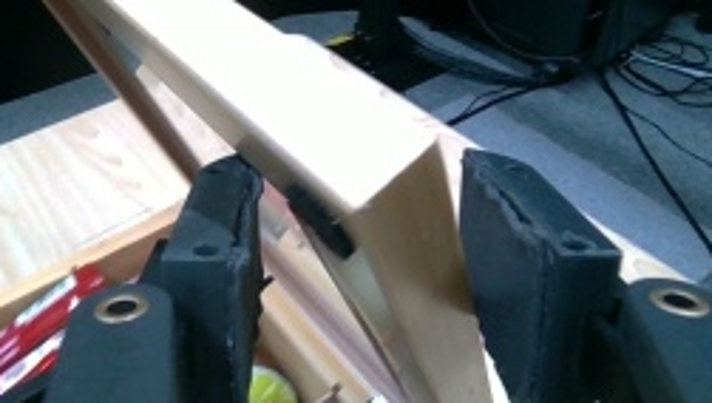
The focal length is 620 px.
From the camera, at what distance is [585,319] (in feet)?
0.252

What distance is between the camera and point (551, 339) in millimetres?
77

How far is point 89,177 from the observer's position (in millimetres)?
478

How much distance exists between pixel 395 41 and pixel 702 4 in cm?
100.8

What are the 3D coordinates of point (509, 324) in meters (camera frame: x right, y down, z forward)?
(0.020, 0.016, 0.085)

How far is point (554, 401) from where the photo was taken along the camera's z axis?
0.269 feet

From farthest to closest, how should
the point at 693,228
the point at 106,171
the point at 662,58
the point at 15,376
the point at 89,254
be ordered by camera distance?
the point at 662,58, the point at 693,228, the point at 106,171, the point at 89,254, the point at 15,376

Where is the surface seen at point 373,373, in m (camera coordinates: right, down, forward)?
(0.007, 0.075, 0.277)

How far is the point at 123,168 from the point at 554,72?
4.796 feet

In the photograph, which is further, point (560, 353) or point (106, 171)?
point (106, 171)

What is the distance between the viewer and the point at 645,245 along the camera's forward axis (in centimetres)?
131.9

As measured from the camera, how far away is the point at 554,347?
7.8 cm

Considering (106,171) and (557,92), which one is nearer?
(106,171)

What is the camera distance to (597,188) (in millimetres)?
1431

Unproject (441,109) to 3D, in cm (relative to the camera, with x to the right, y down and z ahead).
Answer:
(22.1, -24.5, 163.7)

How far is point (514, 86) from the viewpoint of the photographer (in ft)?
5.644

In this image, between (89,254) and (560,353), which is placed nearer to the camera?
(560,353)

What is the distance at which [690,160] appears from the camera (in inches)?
59.55

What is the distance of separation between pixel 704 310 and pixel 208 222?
5.7cm

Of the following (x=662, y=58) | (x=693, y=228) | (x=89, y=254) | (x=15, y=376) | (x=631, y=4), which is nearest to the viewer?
(x=15, y=376)

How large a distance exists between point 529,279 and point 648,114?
1.735 metres

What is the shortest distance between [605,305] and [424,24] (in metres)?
1.796

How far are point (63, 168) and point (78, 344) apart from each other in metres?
0.475
